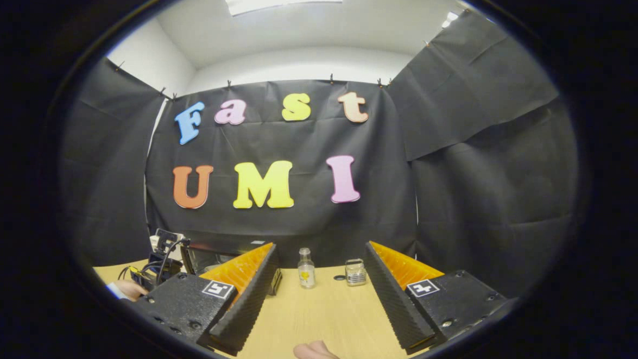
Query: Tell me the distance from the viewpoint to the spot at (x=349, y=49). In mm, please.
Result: 1711
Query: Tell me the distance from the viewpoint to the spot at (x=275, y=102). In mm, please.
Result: 1116
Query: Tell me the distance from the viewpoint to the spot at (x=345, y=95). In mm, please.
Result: 1167
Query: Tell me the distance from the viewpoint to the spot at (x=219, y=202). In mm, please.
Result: 912
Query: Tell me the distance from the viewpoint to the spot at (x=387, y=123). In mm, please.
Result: 1105
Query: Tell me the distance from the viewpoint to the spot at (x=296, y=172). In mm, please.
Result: 1010
